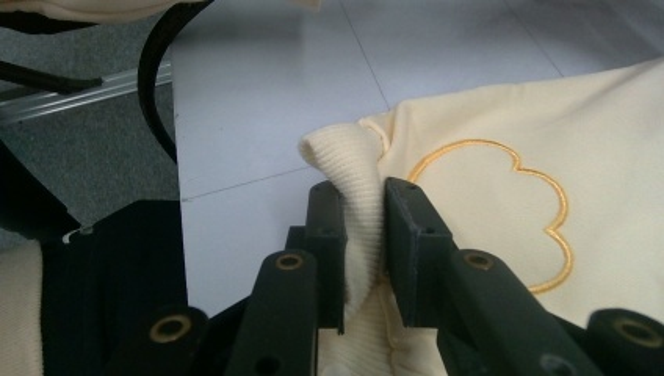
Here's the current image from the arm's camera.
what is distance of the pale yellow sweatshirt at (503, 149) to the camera 130 mm
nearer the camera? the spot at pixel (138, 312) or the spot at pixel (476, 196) the spot at pixel (476, 196)
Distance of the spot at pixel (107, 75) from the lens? 1100 mm
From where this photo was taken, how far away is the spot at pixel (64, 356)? 190 mm
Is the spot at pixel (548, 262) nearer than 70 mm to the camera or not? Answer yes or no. no
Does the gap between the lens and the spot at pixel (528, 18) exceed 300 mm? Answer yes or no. no
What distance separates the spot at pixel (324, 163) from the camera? 96 mm
